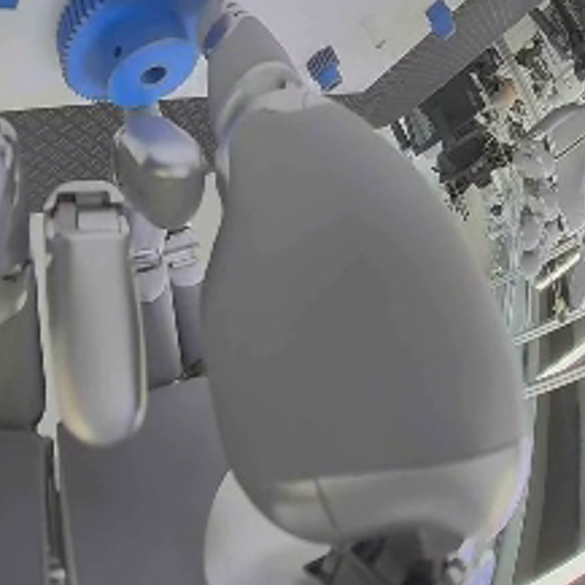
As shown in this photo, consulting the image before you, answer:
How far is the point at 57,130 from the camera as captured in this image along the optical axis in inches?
5.73

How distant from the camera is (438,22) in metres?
0.251

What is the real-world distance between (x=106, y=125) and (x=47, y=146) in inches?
1.33

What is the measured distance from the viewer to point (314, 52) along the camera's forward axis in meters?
0.215

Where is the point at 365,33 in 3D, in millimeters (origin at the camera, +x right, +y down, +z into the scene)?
(57, -147, 233)

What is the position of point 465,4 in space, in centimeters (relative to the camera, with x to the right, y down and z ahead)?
(18.3, -21.6, 29.5)

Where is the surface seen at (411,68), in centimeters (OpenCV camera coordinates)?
(15.2, -21.0, 39.8)

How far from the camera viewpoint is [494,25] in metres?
0.446

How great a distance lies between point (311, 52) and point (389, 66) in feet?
0.554

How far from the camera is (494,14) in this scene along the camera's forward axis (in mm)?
394

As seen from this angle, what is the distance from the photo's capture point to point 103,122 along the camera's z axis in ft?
0.540

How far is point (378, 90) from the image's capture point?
40.4 centimetres

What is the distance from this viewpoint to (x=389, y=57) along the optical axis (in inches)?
12.45

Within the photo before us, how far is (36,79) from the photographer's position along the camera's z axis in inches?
4.13
